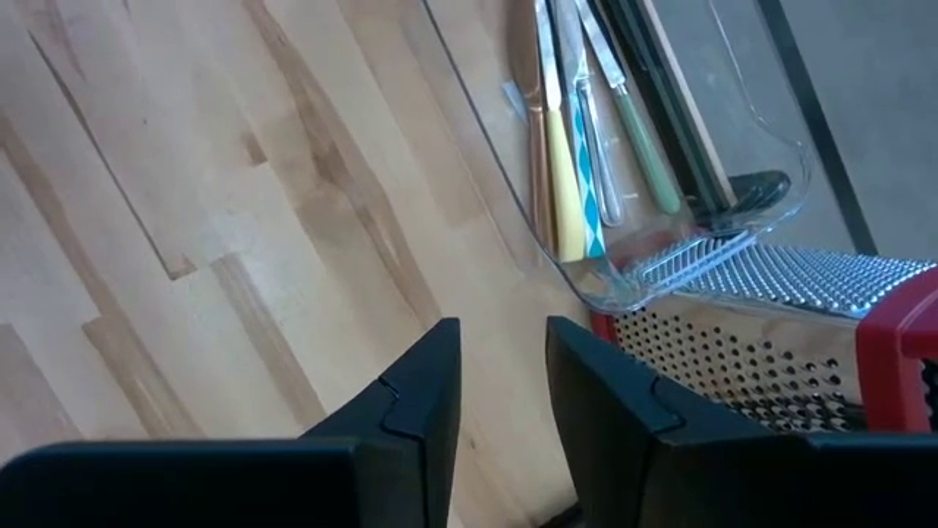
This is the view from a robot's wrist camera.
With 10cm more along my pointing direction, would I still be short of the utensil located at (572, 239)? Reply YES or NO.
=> YES
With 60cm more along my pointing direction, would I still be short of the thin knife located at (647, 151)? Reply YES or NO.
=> NO
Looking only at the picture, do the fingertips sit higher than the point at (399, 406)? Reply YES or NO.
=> YES
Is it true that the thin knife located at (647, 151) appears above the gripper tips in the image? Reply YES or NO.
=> YES
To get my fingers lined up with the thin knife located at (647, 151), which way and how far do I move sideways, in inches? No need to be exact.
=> Right by 5in
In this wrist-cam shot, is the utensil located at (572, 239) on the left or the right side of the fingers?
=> Right
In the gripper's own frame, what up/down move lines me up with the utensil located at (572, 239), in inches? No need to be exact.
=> Down by 2in
